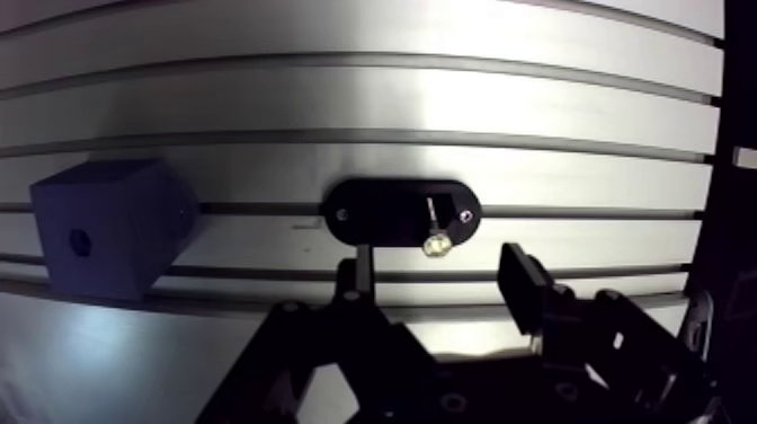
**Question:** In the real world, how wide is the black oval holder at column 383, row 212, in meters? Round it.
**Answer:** 0.04 meters

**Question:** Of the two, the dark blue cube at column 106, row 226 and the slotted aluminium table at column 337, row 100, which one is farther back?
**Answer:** the slotted aluminium table

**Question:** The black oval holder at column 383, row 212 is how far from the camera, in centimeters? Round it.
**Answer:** 28 centimeters

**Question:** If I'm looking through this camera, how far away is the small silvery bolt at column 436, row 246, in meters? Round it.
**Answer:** 0.25 meters

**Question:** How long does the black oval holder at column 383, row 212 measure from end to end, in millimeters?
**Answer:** 105 millimeters

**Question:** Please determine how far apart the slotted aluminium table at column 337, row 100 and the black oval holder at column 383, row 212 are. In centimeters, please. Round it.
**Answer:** 8 centimeters

